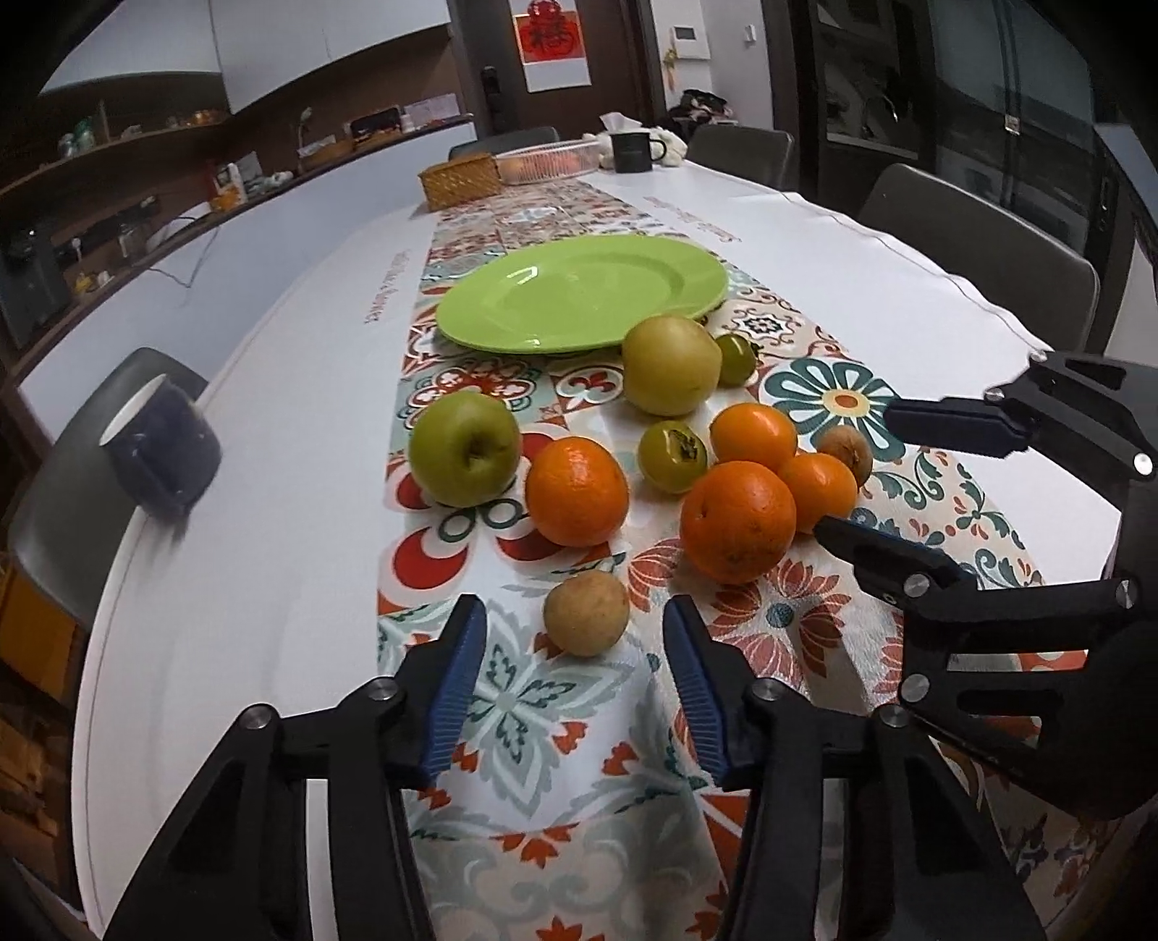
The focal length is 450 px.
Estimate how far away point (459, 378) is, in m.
0.271
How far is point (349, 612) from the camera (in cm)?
16.8
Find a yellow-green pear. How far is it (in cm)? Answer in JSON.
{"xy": [670, 366], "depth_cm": 18.5}
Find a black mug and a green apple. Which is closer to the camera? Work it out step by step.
Black mug: pixel (634, 150), depth ~ 72.6 cm
Green apple: pixel (464, 449), depth ~ 16.8 cm
Comparison: 16.8 < 72.6
Answer: green apple
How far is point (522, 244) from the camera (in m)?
0.458
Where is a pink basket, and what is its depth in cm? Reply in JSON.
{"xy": [551, 160], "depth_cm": 75.2}
